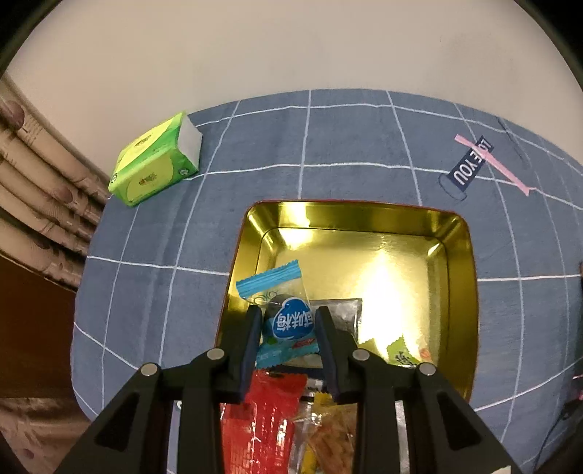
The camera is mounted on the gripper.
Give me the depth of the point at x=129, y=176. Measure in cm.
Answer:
Looks like 23 centimeters.
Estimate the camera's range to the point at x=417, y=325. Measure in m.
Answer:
Looks like 0.15 meters.
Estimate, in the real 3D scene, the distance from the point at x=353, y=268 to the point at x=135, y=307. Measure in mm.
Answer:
Straight line: 247 millimeters.
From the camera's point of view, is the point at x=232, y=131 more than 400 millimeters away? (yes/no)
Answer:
No
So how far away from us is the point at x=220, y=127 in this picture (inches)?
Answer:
Somewhere near 12 inches.
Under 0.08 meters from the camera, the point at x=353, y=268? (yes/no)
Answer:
No
